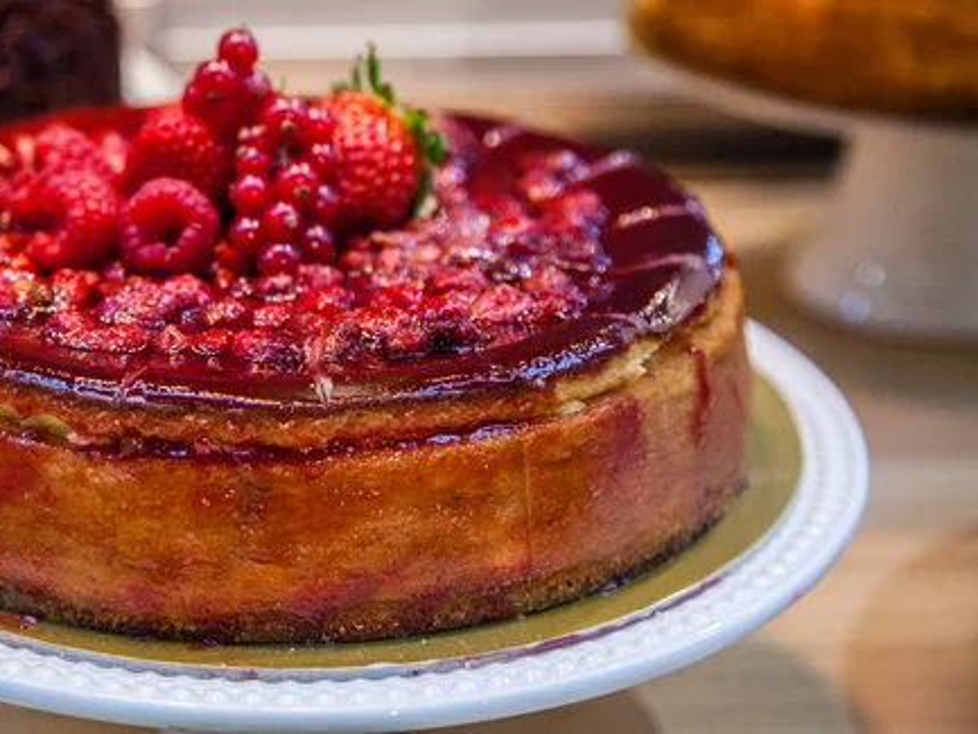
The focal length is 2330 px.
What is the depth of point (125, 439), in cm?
54.3
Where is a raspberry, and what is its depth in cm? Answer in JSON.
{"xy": [177, 154], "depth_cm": 61.1}
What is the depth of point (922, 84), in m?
0.807
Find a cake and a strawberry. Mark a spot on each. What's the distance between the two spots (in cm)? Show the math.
Cake: pixel (276, 364), depth ≈ 55.1 cm
Strawberry: pixel (380, 152), depth ≈ 61.5 cm
Gap across the image ≈ 6.2 cm
Depth gap = 61.5 − 55.1 = 6.4 cm
Distance = √(gap across the image² + depth gap²) = √(6.2² + 6.4²) = 8.9 cm
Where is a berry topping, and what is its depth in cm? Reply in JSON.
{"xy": [269, 233], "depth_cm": 60.1}
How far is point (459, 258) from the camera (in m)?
0.616
